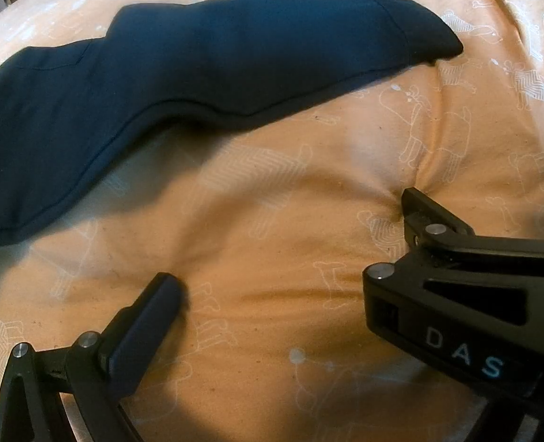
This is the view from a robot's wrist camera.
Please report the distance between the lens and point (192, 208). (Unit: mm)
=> about 109 mm
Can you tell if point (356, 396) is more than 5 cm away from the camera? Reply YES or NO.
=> YES
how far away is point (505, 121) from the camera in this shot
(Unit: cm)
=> about 9.7 cm
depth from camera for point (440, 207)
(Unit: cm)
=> about 8.4 cm
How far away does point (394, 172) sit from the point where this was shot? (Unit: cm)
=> about 10.2 cm
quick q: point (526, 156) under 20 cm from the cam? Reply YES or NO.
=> YES
